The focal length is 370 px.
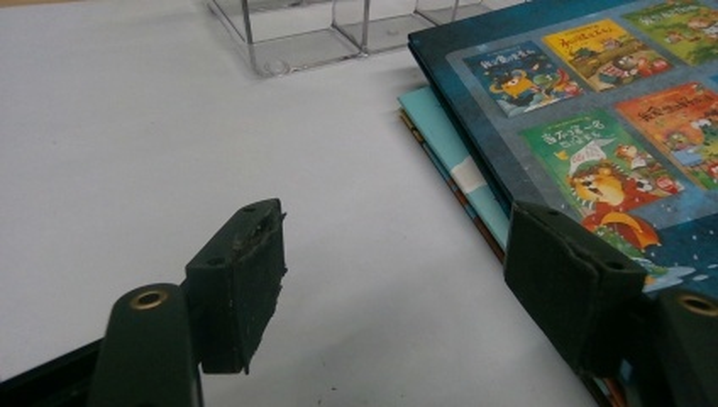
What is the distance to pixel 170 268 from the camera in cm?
14.2

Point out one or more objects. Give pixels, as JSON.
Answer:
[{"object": "dark blue picture book", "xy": [610, 109]}, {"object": "clear plastic organiser", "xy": [339, 29]}]

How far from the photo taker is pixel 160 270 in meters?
0.140

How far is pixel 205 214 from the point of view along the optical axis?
0.548 ft

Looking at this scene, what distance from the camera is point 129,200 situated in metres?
0.158

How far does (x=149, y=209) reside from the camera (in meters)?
0.158

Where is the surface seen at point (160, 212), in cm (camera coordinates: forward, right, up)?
(15.9, -8.6, -0.4)

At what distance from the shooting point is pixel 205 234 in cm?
15.9

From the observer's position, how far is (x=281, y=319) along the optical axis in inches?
5.62

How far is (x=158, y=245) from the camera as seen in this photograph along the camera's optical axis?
147mm

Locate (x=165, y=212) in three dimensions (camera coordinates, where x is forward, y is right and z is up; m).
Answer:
(0.160, -0.085, -0.004)
